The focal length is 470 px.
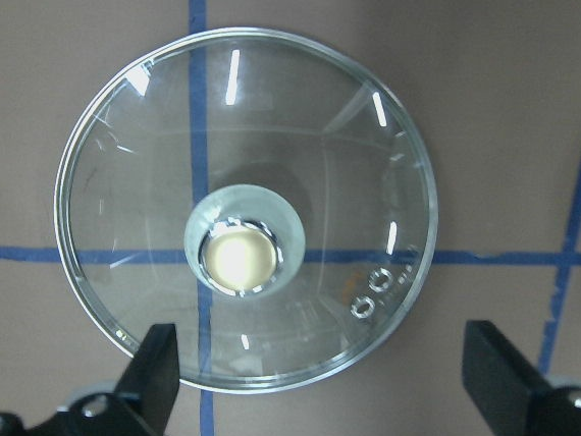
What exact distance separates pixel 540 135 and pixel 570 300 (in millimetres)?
120

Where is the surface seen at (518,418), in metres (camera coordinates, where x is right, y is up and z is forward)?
(0.053, -0.047, 0.111)

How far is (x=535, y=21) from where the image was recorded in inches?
11.26

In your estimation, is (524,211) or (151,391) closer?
(151,391)

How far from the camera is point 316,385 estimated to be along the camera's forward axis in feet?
1.125

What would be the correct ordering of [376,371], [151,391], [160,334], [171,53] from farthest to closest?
[376,371]
[171,53]
[160,334]
[151,391]

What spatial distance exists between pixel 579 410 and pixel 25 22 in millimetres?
322

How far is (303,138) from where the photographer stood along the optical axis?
299 mm

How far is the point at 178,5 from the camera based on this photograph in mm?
277

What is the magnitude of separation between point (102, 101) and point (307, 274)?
6.75 inches

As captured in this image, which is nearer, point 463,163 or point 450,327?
point 463,163

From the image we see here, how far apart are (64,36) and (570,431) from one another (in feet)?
1.004

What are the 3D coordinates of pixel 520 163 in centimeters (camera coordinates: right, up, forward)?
(14.8, 3.5, 30.7)

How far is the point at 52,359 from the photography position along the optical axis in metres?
0.331

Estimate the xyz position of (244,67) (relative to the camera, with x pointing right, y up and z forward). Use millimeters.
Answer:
(-28, 91, 286)

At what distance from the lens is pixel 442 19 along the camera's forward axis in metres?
0.284

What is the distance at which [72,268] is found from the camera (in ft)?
1.004

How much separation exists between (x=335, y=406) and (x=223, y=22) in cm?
27.4

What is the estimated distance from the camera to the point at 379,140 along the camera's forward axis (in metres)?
0.301

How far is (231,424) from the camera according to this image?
348 millimetres

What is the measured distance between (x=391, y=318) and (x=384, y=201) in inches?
3.20

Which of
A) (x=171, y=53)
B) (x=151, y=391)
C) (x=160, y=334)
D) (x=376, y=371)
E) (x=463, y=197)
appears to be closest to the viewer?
(x=151, y=391)

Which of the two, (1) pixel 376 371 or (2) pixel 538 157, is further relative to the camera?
(1) pixel 376 371
